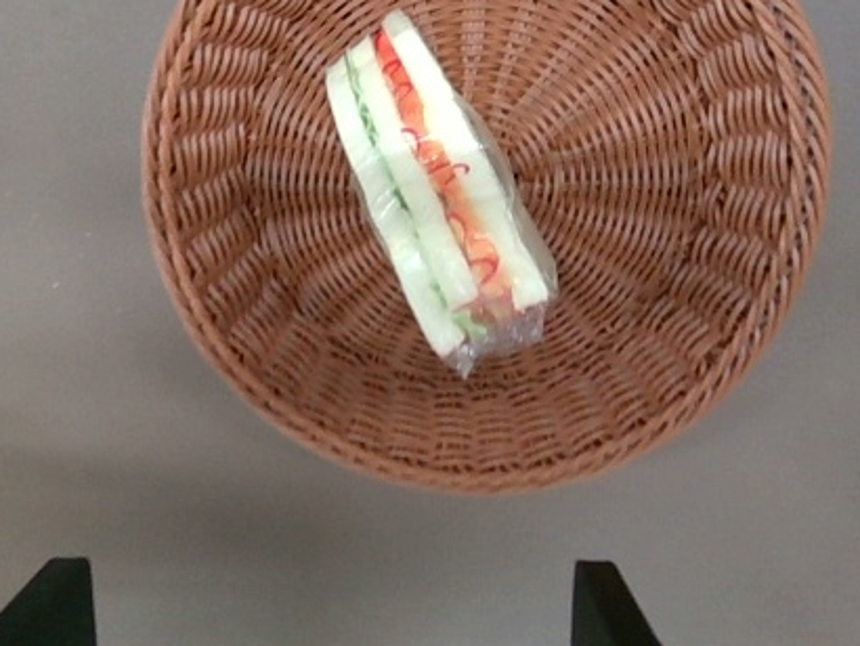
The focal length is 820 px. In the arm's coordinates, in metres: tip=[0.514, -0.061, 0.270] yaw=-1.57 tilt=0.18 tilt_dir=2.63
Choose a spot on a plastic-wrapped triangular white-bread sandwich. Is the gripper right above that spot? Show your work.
Plastic-wrapped triangular white-bread sandwich: pixel (470, 259)
Spot straight below the gripper: (420, 246)
Error right in the picture ≈ 0.025 m
Error up in the picture ≈ 0.026 m
Picture right, in the arm's axes = (cos(yaw), sin(yaw)) = (cos(-1.57), sin(-1.57)) = (0.001, -1.000)
Picture up, in the arm's axes = (-sin(yaw), cos(yaw)) = (1.000, 0.001)
Move = error right * picture right + error up * picture up = 0.025 * (0.001, -1.000) + 0.026 * (1.000, 0.001) = (0.026, -0.025) m
New position = tip + move = (0.514, -0.061) + (0.026, -0.025) = (0.540, -0.086) m
Distance to move = sqrt(0.026^2 + (-0.025)^2) = 0.036 m
Lined up (within 0.02 m)? 0.036 >= 0.02, so no
